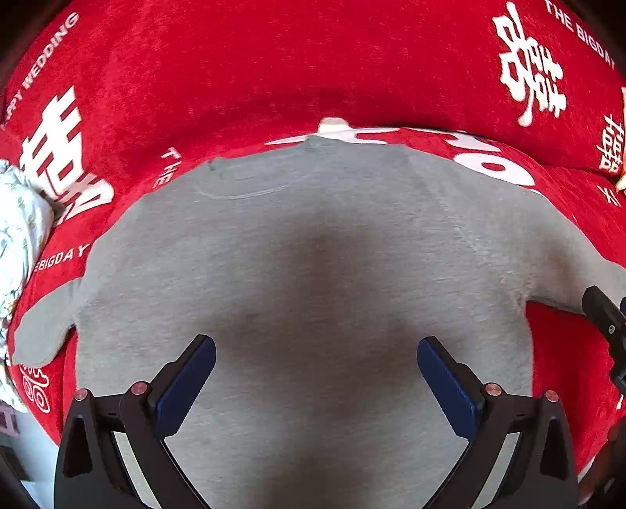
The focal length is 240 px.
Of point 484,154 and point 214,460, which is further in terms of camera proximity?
point 484,154

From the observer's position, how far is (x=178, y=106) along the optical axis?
0.216 m

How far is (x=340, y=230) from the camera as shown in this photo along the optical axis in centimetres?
18.3

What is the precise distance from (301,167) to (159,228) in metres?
0.162

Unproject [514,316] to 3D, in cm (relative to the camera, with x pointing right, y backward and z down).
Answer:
(14.1, -12.6, 3.5)

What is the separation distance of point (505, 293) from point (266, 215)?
0.204 metres

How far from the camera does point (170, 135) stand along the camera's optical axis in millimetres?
258

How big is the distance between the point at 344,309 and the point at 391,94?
247 mm

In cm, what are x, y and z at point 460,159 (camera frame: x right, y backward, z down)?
(17.6, -23.5, -13.2)

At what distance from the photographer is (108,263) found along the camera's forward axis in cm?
20.1

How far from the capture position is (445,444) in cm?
10.3

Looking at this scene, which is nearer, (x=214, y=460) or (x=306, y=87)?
(x=214, y=460)

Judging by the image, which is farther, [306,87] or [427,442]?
[306,87]

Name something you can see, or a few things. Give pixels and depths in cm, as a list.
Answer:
- red cover (274, 78): 20.3 cm
- small grey knit sweater (313, 250): 17.7 cm

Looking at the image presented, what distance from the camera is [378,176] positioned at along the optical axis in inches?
8.23

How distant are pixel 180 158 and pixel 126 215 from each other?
129 mm

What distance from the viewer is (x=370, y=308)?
0.492 ft

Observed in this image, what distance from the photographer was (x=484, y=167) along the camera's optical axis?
22.6 cm
